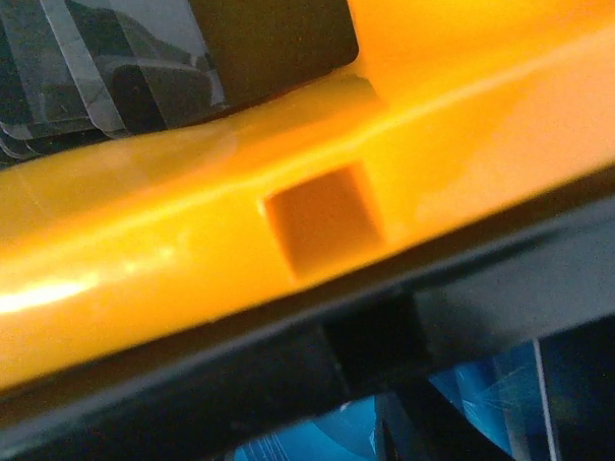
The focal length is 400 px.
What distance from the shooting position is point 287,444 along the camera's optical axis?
140mm

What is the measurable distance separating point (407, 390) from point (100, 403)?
0.177ft

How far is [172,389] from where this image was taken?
0.033 meters

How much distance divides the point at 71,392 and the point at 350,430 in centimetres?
12.3

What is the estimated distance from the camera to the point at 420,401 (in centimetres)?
6.7

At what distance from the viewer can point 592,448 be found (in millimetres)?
92

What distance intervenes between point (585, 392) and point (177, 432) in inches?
3.69

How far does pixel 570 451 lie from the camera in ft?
0.310

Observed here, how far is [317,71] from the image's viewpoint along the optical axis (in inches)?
3.41

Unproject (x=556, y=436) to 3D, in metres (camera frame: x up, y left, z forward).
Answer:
(-0.049, -0.059, 0.094)

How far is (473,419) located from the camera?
0.428ft

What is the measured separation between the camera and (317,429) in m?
0.138

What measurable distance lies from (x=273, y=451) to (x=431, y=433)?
100 mm

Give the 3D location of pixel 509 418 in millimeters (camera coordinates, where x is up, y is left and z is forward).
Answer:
(-57, -62, 120)

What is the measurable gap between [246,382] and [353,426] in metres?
0.120

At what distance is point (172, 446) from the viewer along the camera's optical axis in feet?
0.115

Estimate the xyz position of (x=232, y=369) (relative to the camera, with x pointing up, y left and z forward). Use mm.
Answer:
(-12, 6, 33)
